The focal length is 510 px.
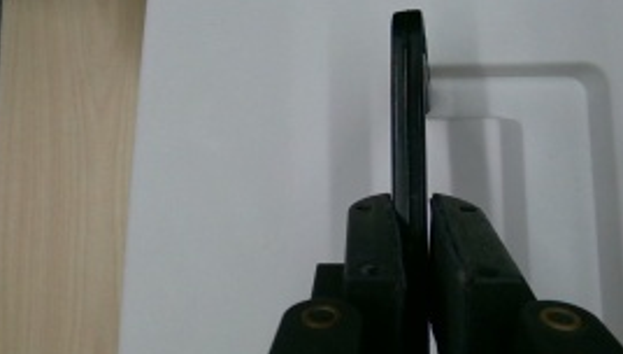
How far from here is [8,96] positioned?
0.337 m

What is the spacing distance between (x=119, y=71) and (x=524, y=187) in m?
0.278

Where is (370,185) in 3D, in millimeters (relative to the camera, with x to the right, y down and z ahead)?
(16, 2, 133)

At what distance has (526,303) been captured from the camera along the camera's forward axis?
0.225ft

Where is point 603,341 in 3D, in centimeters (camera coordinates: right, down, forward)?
(3.7, 2.1, 5.9)

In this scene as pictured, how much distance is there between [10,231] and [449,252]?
12.30 inches

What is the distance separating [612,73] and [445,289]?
85mm

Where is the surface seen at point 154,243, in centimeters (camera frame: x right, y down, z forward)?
(-4.2, 1.8, 14.0)

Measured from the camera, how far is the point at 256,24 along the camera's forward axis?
145mm

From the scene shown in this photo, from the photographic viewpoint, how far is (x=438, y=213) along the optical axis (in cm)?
9.3

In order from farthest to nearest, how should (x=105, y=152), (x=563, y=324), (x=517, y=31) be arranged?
(x=105, y=152) > (x=517, y=31) > (x=563, y=324)

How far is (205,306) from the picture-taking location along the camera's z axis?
0.135 m

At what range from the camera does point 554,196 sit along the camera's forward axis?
12.4cm

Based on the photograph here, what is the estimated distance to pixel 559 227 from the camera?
0.123 m

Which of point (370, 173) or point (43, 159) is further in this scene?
point (43, 159)

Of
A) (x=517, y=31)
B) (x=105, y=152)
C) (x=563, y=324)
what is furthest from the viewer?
(x=105, y=152)

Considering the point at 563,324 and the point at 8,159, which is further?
the point at 8,159

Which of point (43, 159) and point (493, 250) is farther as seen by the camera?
point (43, 159)

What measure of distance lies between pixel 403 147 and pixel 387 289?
3.3 centimetres

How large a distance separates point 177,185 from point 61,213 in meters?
0.208

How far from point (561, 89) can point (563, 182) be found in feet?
0.081

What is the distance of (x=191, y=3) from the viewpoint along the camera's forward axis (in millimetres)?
150

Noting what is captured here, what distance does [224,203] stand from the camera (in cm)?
13.9
